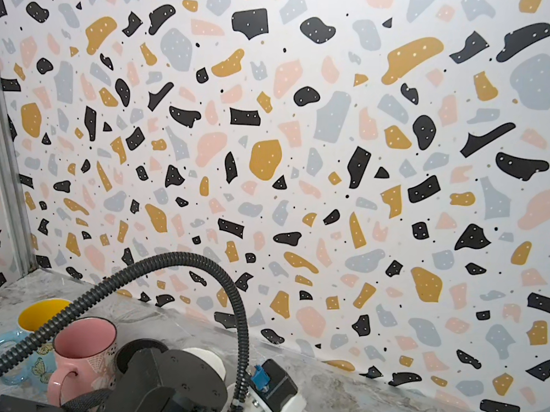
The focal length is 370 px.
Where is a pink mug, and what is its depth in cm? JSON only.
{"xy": [77, 338], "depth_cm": 56.2}
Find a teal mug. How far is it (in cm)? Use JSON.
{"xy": [37, 368], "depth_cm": 56.2}
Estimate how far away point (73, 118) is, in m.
0.72
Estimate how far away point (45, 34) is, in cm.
67.4
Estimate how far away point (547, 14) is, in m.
0.43
